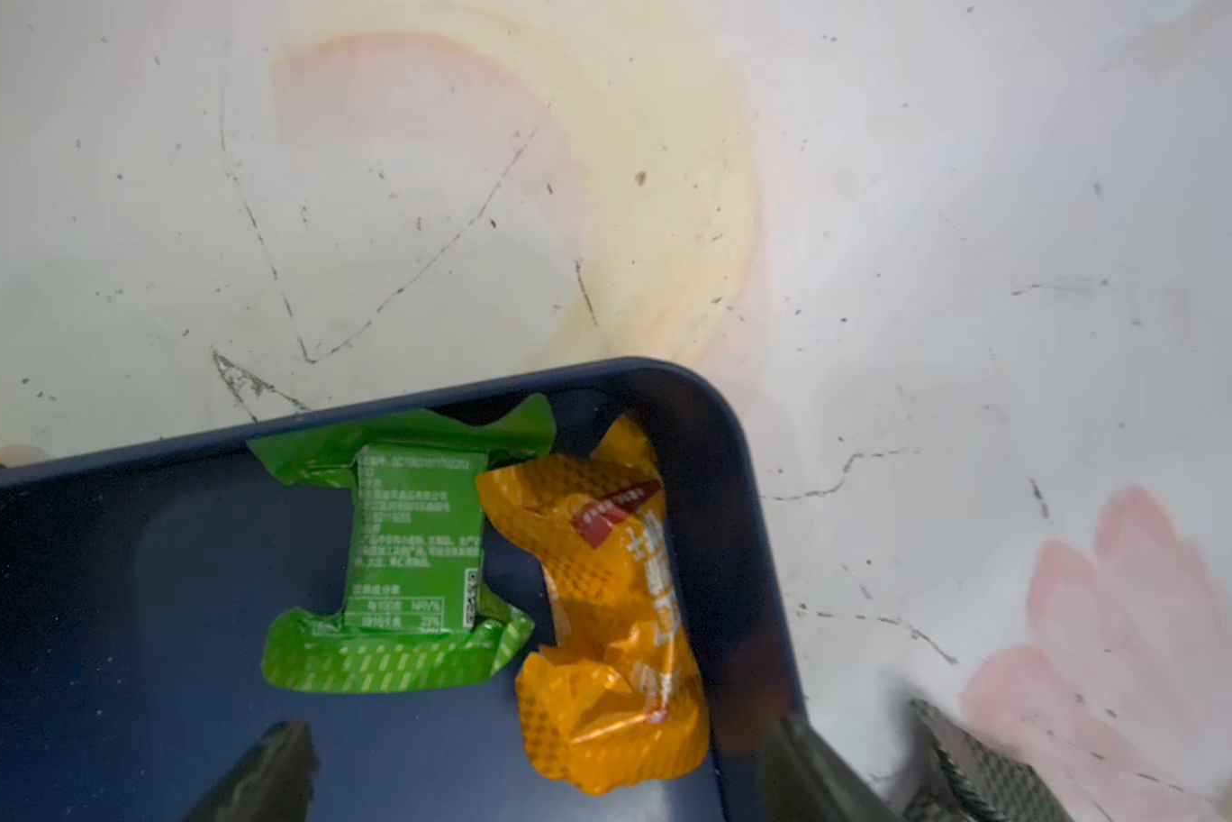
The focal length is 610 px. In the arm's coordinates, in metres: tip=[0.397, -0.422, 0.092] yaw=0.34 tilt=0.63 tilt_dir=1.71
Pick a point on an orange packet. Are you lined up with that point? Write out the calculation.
Orange packet: pixel (611, 625)
Where the gripper would land, going straight down: (505, 662)
Offset right in the image ≈ 0.026 m
Offset up in the image ≈ 0.009 m
Image right, in the arm's axes = (cos(yaw), sin(yaw)) = (cos(0.34), sin(0.34)) = (0.943, 0.333)
Image up, in the arm's axes = (-sin(yaw), cos(yaw)) = (-0.333, 0.943)
Move = offset right · image right + offset up · image up = 0.026 · (0.943, 0.333) + 0.009 · (-0.333, 0.943) = (0.022, 0.017) m
New position = tip + move = (0.397, -0.422) + (0.022, 0.017) = (0.419, -0.405) m
Length of the move = √(0.022² + 0.017²) = 0.028 m
Lined up (within 0.02 m)? 0.028 ≥ 0.02, so no
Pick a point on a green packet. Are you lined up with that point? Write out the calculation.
Green packet: pixel (409, 559)
Where the gripper would land, going straight down: (505, 662)
Offset right in the image ≈ -0.023 m
Offset up in the image ≈ 0.024 m
Image right, in the arm's axes = (cos(yaw), sin(yaw)) = (cos(0.34), sin(0.34)) = (0.943, 0.333)
Image up, in the arm's axes = (-sin(yaw), cos(yaw)) = (-0.333, 0.943)
Move = offset right · image right + offset up · image up = -0.023 · (0.943, 0.333) + 0.024 · (-0.333, 0.943) = (-0.030, 0.015) m
New position = tip + move = (0.397, -0.422) + (-0.030, 0.015) = (0.367, -0.407) m
Length of the move = √((-0.030)² + 0.015²) = 0.034 m
Lined up (within 0.02 m)? 0.034 ≥ 0.02, so no
